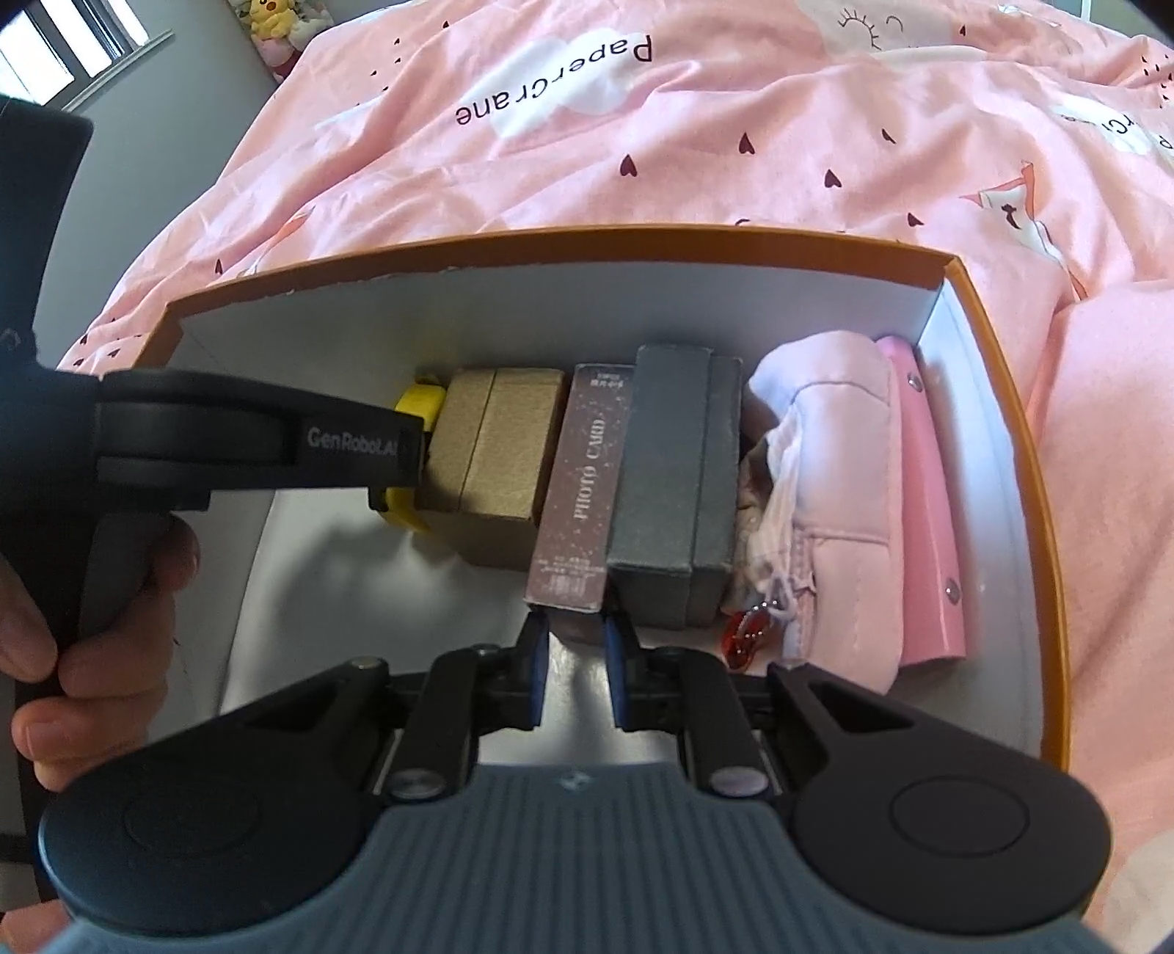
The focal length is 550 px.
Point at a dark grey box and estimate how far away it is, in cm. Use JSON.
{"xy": [670, 548], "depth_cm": 14.3}
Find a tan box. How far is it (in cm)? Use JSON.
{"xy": [486, 472], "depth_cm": 18.4}
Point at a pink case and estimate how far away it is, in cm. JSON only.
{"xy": [935, 634], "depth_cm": 11.6}
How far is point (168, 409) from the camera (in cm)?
7.4
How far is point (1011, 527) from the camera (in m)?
0.100
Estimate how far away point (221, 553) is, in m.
0.229
